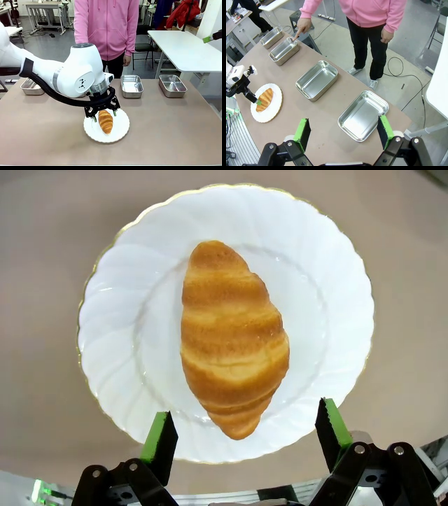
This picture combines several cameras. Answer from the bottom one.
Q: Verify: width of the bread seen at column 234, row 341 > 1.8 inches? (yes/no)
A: Yes.
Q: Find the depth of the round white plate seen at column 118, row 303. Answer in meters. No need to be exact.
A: Somewhere near 0.15 meters.
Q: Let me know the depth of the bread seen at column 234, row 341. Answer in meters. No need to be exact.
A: Roughly 0.13 meters.
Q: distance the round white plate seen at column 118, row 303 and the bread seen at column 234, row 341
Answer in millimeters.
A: Roughly 76 millimeters in a straight line.
